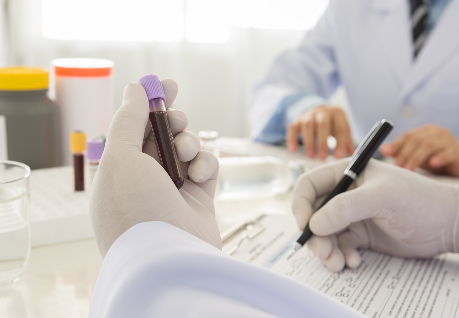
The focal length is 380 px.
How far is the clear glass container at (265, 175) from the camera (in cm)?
65.3
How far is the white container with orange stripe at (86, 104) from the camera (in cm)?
71.0
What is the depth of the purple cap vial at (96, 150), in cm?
53.4
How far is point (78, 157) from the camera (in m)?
0.57
